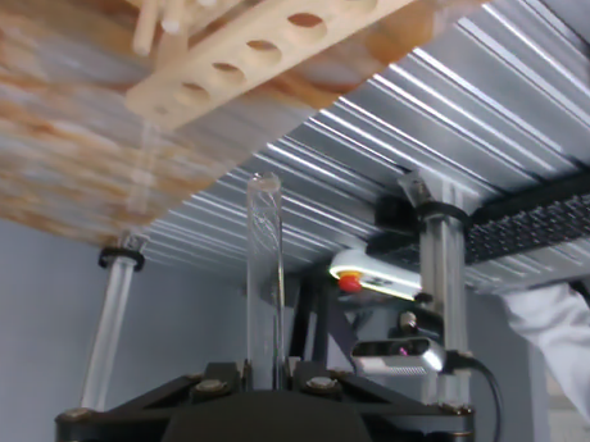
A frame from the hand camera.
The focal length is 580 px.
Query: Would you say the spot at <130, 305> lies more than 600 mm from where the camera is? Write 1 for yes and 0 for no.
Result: 1
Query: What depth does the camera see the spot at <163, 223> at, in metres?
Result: 0.754 m
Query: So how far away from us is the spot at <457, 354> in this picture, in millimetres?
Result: 465 mm
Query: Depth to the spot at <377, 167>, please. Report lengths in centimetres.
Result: 56.3 cm
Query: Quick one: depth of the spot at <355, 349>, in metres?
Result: 0.518 m
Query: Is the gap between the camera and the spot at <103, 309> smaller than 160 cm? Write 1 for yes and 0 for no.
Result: 1
